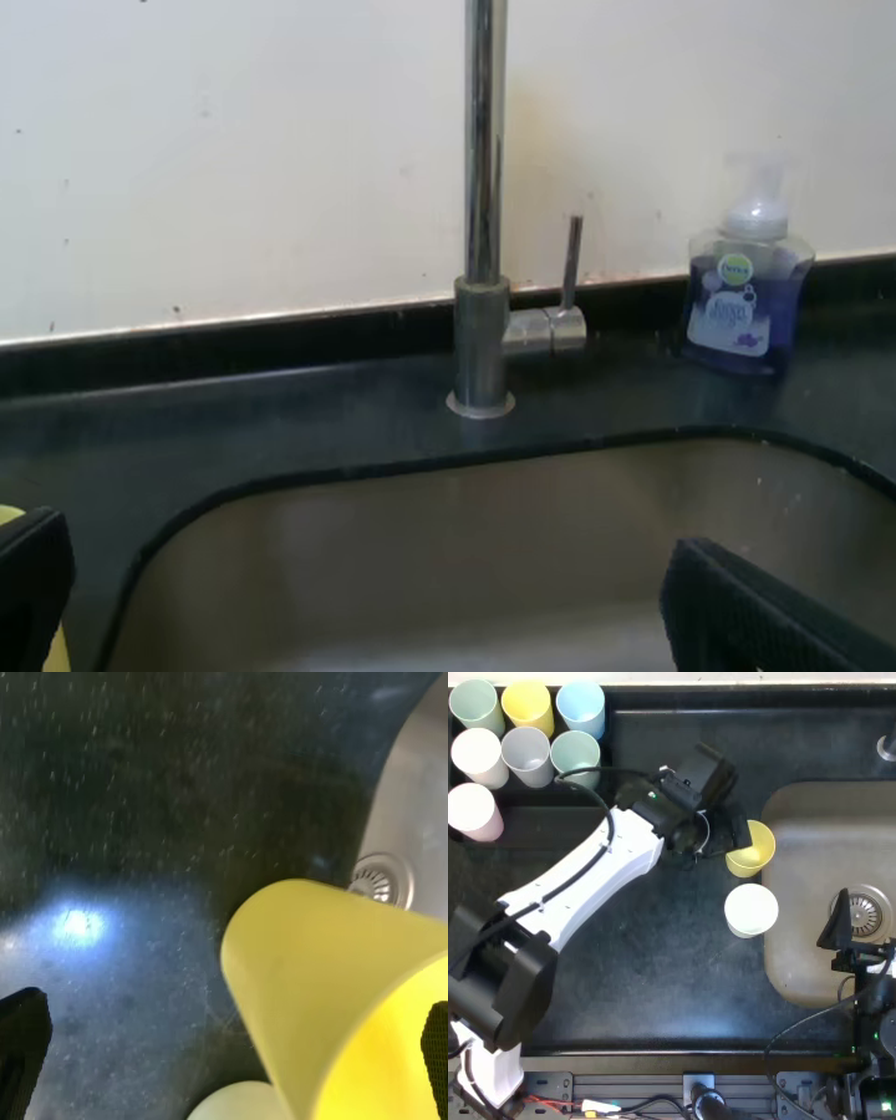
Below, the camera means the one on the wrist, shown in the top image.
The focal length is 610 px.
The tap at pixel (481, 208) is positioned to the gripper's right.
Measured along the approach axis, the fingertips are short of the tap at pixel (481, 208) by 37 cm.
